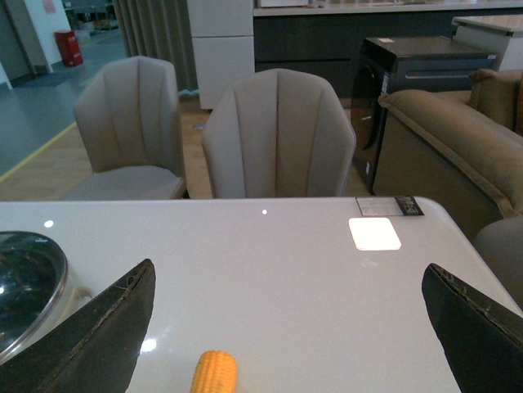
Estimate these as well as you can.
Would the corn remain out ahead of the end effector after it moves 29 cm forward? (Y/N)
N
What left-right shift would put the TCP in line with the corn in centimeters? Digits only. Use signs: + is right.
-6.0
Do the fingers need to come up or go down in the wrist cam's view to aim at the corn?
down
